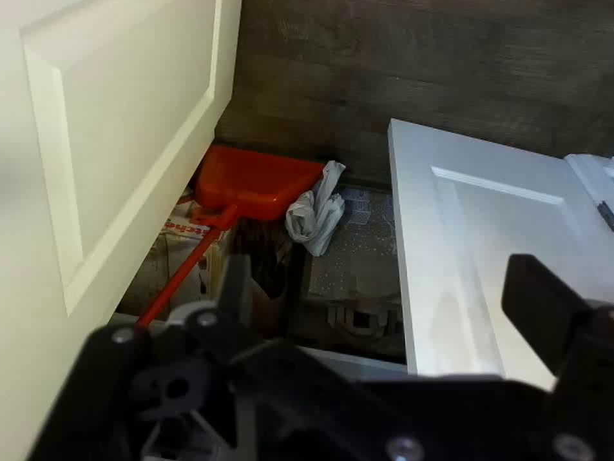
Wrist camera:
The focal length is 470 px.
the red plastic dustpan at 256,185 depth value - 44 in.
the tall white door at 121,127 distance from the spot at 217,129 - 29 in.
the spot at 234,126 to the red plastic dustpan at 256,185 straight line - 9 in.
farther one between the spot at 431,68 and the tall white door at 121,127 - The spot at 431,68.
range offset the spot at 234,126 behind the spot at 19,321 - 33 in.
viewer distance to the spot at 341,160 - 50 in.
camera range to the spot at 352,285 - 44 in.
